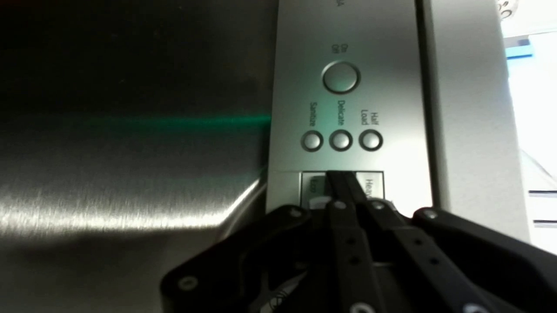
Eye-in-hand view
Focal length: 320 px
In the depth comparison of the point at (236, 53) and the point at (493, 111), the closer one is the point at (493, 111).
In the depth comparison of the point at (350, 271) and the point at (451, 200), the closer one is the point at (350, 271).
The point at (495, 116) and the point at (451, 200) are 55 mm apart.
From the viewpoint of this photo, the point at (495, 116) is 181 mm away.
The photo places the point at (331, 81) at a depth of 197 mm.
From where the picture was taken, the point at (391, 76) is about 193 mm away.
